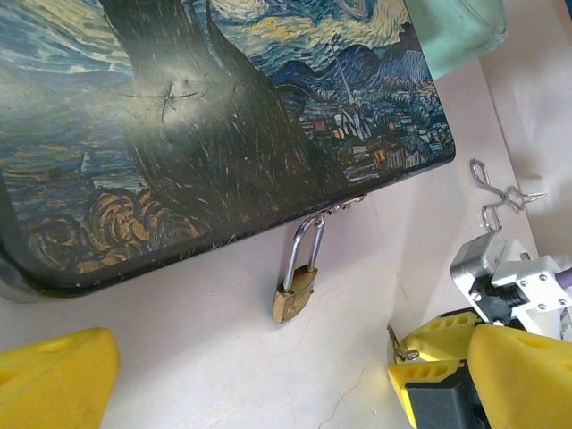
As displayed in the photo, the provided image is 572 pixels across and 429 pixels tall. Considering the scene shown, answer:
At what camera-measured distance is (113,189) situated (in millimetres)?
84

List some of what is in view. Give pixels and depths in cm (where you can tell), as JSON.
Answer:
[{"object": "padlock", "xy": [296, 299], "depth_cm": 20.0}, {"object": "starry-painted box", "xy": [223, 116], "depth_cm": 11.2}, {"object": "bent wire clip", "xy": [496, 192]}]

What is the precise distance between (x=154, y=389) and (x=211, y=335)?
36mm

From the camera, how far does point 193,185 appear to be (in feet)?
0.33

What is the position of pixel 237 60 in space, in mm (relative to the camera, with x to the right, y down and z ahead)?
(-17, -53, 122)

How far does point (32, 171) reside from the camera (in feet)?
0.24

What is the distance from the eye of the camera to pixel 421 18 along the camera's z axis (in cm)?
33.0

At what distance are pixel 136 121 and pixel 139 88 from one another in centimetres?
1.0

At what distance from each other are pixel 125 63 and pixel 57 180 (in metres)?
0.04

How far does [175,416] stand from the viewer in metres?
0.16

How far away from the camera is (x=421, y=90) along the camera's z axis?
0.22 m

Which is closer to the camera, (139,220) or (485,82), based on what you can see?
(139,220)

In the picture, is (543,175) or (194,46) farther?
(543,175)

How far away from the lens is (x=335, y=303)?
248 millimetres

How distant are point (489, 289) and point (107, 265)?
18.8 cm

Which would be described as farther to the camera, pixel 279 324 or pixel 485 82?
pixel 485 82

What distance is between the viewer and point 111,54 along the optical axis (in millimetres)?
92

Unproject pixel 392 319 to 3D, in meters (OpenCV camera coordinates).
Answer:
(0.087, 0.086, 0.287)
